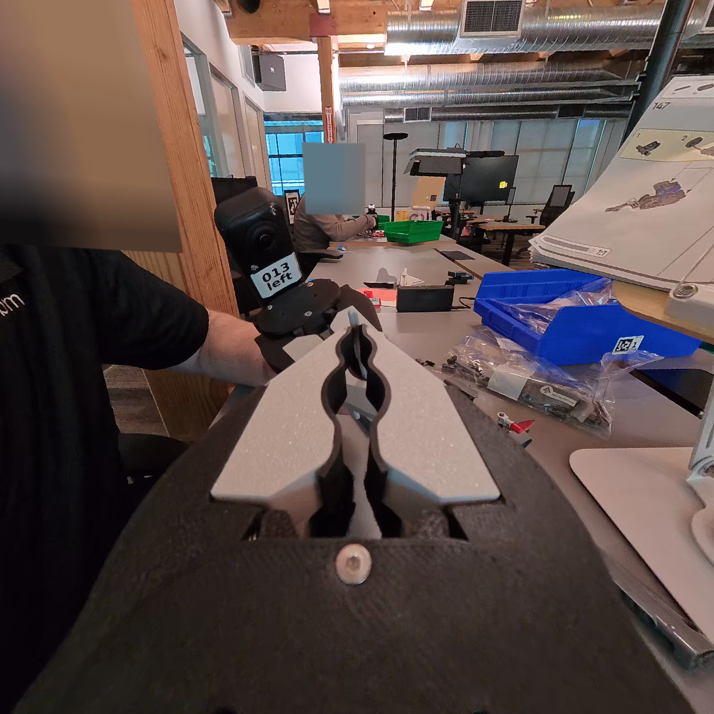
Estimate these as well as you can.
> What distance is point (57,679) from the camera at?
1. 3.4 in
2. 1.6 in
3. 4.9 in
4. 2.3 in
2
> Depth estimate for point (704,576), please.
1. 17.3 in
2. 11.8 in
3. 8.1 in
3
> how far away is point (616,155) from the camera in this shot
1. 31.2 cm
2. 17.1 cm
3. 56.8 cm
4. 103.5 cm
1
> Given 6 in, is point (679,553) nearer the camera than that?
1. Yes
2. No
2
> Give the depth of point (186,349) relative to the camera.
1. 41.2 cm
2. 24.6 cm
1
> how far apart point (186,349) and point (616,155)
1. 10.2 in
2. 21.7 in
2
